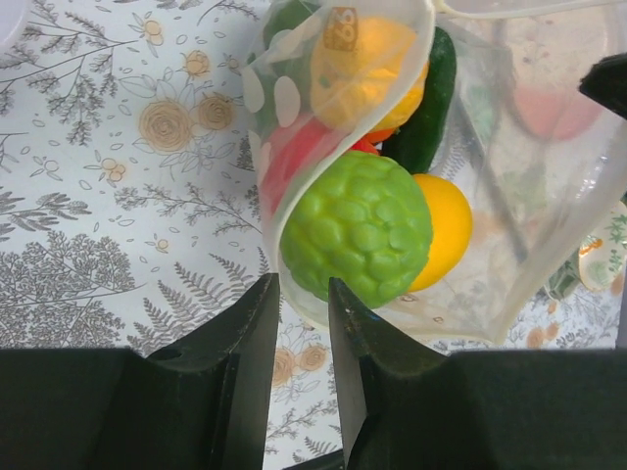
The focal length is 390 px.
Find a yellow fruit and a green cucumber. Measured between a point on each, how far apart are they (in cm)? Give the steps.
Yellow fruit: pixel (449, 208), depth ≈ 23.2 cm
Green cucumber: pixel (414, 144), depth ≈ 27.1 cm
Difference in the image plane ≈ 4.9 cm
Depth difference = 27.1 − 23.2 = 3.9 cm
Distance = √(difference in the image plane² + depth difference²) = √(4.9² + 3.9²) = 6.3 cm
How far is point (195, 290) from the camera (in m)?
0.327
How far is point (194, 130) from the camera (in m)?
0.309
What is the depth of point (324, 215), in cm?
16.1
